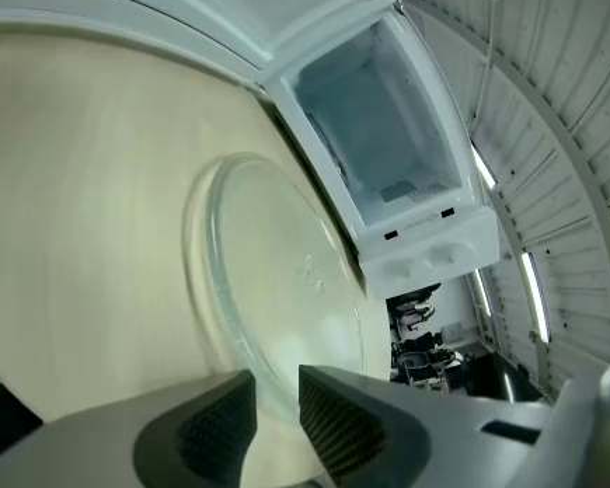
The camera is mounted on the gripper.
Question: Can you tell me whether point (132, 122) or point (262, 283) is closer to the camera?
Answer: point (132, 122)

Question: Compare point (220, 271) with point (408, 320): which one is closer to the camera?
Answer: point (220, 271)

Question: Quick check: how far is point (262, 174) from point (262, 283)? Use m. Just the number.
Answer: 0.112

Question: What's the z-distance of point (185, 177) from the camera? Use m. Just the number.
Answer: 0.114

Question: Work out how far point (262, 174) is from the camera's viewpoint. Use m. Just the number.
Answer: 0.201

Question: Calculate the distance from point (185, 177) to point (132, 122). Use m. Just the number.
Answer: 0.046

